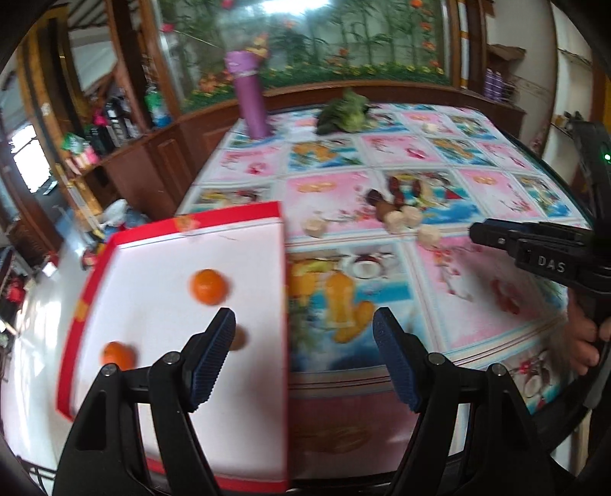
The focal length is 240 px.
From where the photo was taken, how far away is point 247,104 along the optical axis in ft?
1.444

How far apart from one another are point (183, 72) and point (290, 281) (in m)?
1.500

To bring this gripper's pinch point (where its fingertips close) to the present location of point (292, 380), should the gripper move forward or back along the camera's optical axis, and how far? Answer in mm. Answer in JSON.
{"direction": "forward", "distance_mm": 28}

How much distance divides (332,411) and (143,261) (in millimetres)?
272

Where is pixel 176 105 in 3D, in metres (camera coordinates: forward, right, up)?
(1.071, -0.767, 0.891)

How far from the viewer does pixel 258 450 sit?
0.388ft

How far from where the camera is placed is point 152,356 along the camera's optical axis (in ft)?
0.549

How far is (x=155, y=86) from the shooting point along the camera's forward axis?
3.031 ft

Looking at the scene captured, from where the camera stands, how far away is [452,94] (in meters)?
1.010

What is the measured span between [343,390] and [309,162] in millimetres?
343

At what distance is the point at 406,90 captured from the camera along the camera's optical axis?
3.410ft

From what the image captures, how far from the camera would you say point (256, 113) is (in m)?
0.458

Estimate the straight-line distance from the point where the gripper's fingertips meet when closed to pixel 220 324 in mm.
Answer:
50

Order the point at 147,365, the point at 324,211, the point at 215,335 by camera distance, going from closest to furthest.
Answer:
the point at 215,335, the point at 147,365, the point at 324,211

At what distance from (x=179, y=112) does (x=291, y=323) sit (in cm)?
149.9

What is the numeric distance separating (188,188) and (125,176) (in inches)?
18.77

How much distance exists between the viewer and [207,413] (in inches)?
5.38

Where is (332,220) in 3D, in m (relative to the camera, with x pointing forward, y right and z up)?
(0.276, 0.035, 0.037)

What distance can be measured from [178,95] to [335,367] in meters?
1.579

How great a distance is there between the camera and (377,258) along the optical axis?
228mm

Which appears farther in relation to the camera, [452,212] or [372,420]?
[452,212]

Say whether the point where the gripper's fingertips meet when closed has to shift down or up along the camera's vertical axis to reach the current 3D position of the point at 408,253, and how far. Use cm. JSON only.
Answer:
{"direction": "up", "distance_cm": 3.3}

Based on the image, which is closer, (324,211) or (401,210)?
(401,210)

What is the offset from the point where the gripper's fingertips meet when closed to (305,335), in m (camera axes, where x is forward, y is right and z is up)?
(0.053, 0.002, -0.034)

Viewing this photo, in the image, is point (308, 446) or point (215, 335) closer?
point (215, 335)

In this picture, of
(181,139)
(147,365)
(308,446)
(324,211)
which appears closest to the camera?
(308,446)

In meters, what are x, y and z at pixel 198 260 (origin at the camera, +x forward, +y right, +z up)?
(0.245, -0.117, -0.010)
